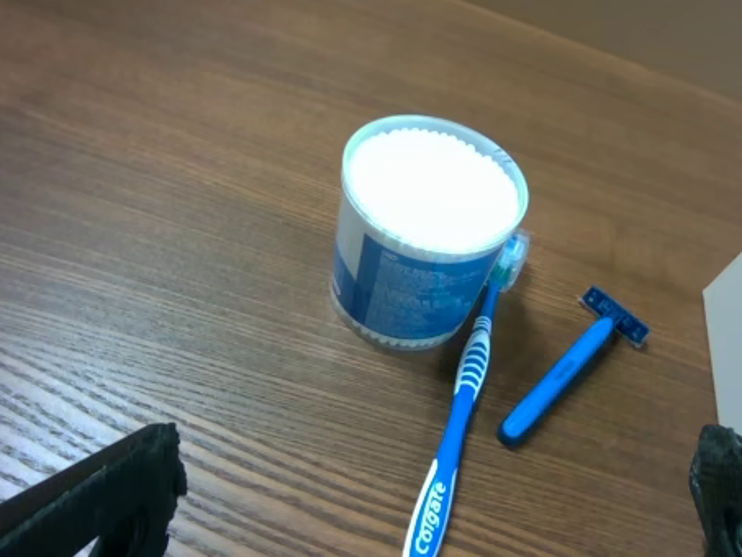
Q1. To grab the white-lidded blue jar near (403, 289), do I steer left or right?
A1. left

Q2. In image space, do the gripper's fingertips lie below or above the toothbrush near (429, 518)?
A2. above

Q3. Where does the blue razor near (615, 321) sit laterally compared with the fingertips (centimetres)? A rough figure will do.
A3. right 10

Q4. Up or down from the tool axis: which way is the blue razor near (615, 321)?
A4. down

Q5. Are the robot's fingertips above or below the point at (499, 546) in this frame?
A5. above

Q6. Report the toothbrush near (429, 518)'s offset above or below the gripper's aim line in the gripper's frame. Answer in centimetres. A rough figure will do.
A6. down 11

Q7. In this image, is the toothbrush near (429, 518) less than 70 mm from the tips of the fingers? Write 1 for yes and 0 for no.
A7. 0

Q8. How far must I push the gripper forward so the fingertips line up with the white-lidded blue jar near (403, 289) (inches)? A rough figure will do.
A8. 5

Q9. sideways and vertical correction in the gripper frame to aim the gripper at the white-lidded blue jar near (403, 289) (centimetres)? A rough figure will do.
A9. left 2 and down 4

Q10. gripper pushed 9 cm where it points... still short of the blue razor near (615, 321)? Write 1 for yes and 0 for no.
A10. 1

